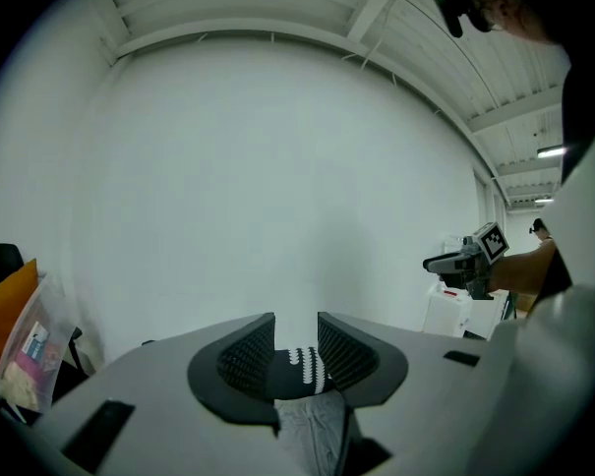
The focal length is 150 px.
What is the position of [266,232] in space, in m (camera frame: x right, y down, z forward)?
(-0.134, -0.023, 0.626)

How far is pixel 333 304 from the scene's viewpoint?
0.707m

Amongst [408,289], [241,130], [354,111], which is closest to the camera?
[241,130]

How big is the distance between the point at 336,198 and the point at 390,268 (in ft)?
1.751

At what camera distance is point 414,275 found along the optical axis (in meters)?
0.855

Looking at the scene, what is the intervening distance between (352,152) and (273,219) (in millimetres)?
568

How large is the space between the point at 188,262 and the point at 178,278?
0.094m

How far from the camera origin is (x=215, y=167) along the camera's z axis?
0.569 metres

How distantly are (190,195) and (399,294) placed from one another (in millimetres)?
1281

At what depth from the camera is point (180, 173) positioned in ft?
1.738

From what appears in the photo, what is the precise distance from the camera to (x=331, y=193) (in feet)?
2.285

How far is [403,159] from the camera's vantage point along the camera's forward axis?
2.712ft

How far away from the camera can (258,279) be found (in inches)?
24.39

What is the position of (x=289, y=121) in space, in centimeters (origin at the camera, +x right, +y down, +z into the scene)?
(-3.9, -59.2, 64.2)

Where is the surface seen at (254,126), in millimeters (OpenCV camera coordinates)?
(-206, -537, 602)

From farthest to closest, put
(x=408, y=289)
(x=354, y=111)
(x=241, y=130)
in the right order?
(x=408, y=289)
(x=354, y=111)
(x=241, y=130)

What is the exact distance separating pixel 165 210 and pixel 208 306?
1.521ft

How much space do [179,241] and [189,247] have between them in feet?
0.174

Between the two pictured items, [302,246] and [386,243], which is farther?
[386,243]

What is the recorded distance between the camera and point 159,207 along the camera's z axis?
51.0cm

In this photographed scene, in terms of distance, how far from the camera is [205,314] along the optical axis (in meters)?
0.563
